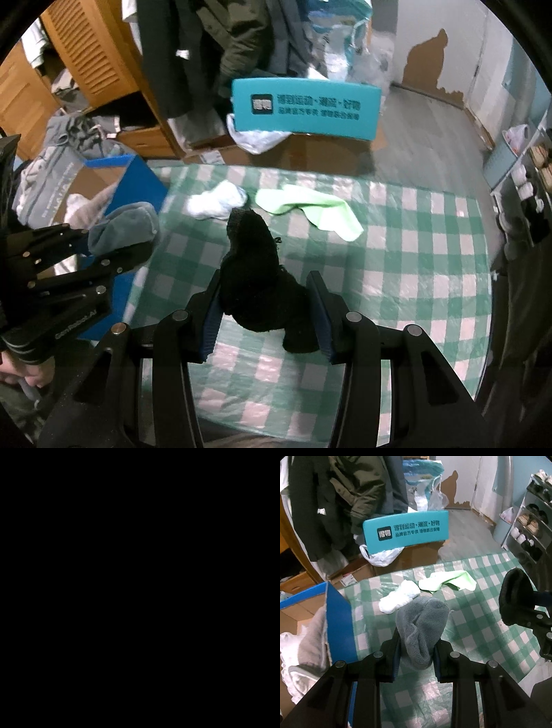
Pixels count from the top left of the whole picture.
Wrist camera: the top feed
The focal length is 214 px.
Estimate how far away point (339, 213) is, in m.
0.301
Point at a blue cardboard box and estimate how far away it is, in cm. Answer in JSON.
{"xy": [138, 186], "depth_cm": 29.9}
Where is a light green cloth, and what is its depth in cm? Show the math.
Location: (311, 207)
Opposite edges: (260, 189), (362, 226)
Span in pixels = √((362 - 260)² + (226 - 189)²) = 109 px
Real span ≈ 16.5 cm
Distance from the camera = focal length · real span / span in pixels = 214 · 16.5 / 109 = 32.4 cm
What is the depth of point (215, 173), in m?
0.360
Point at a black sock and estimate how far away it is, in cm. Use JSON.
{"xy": [255, 268], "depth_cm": 9.7}
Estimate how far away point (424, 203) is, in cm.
28.4
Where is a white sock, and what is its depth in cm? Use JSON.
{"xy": [218, 201], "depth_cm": 29.8}
